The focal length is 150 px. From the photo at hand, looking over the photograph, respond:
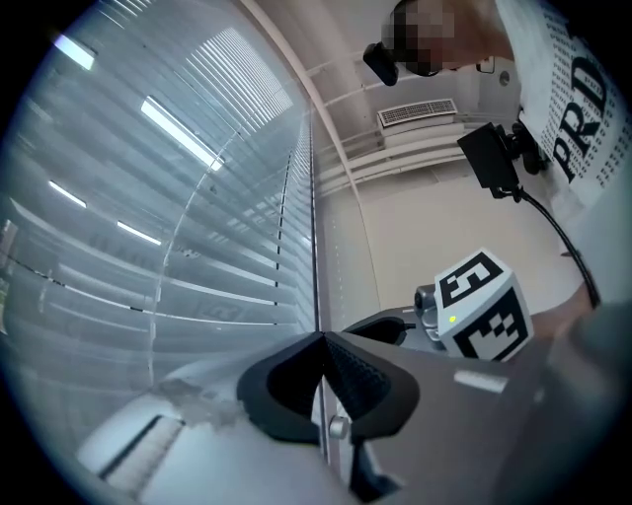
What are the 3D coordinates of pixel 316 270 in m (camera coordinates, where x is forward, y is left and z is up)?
(0.199, 0.001, -0.023)

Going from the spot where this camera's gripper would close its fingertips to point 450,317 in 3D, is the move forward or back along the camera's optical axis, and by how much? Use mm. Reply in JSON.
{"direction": "back", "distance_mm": 36}

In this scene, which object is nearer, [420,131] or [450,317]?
[450,317]

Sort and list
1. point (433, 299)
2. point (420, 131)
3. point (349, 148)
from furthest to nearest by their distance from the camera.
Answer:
point (349, 148)
point (420, 131)
point (433, 299)

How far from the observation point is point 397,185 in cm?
166.3

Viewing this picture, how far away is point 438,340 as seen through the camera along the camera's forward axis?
87 millimetres

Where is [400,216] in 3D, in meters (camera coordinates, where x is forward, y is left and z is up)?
(1.492, -0.909, 0.409)

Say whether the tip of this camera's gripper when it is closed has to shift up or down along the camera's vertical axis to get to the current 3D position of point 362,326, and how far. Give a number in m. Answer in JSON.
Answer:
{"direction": "down", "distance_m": 0.041}

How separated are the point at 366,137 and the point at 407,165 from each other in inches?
23.57

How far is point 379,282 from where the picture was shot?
1304 millimetres

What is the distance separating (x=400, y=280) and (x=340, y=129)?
1833 millimetres

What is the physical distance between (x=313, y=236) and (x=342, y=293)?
22.4 centimetres

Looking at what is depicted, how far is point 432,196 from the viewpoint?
1.439 meters

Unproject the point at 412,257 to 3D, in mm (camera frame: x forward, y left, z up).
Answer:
(1290, -906, -41)

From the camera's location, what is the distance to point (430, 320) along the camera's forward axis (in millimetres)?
108

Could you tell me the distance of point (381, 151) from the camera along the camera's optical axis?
1.294 meters

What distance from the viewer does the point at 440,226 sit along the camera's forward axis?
1.289 m

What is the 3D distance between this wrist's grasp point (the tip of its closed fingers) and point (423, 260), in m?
1.504

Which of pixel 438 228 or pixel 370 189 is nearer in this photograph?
pixel 438 228

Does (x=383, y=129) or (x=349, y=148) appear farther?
(x=349, y=148)

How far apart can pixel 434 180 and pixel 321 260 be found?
217.9 centimetres

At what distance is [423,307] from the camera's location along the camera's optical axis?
0.124 metres

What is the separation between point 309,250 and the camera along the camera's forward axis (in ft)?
0.705

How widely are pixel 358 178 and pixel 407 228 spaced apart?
0.757m

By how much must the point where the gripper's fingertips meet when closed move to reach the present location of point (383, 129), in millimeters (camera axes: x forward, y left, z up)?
(1072, -660, 1312)

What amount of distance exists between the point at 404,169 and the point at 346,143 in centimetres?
75.9

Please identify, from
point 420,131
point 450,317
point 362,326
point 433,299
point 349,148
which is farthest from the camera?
point 349,148
